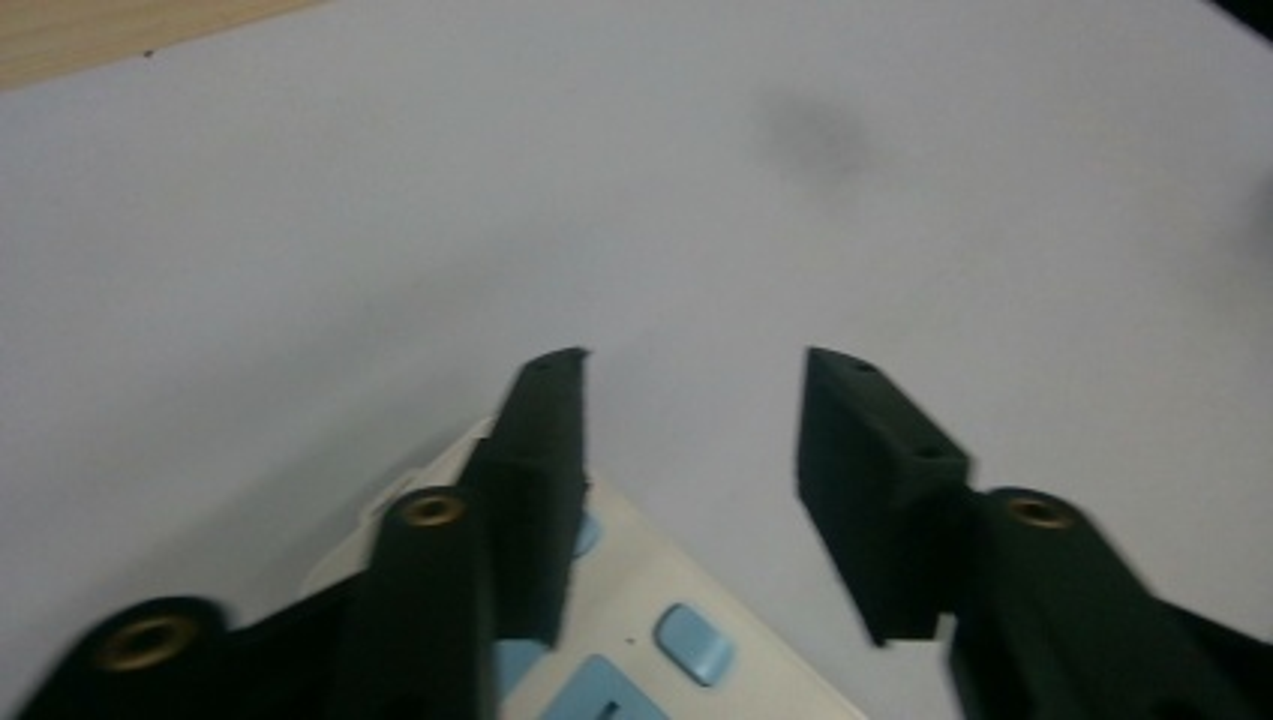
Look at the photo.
The physical width of the blue switch located at <692, 640> comes out to 13 mm.
The estimated length of the blue switch located at <692, 640> is 19 mm.
